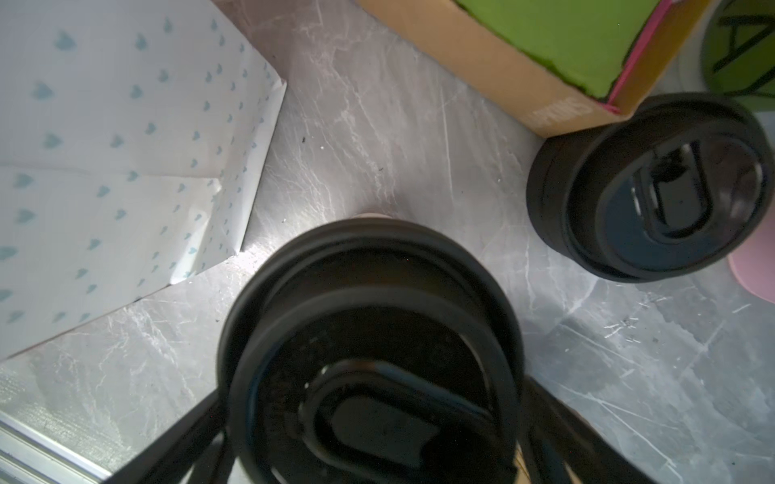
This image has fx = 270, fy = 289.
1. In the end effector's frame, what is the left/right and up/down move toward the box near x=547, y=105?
The in-plane displacement from the gripper axis to the box near x=547, y=105 amounts to 8.1 cm right and 8.2 cm up.
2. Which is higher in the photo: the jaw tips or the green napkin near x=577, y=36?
The green napkin near x=577, y=36 is higher in the photo.
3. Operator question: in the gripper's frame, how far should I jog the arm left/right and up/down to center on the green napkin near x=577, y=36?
Move the gripper 8.7 cm right and 10.8 cm up.
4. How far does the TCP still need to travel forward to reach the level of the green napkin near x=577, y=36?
About 8.3 cm, forward only.
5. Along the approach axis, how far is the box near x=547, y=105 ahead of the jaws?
Close to 8.2 cm.
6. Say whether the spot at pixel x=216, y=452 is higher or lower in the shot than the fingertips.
The spot at pixel x=216, y=452 is lower in the shot.
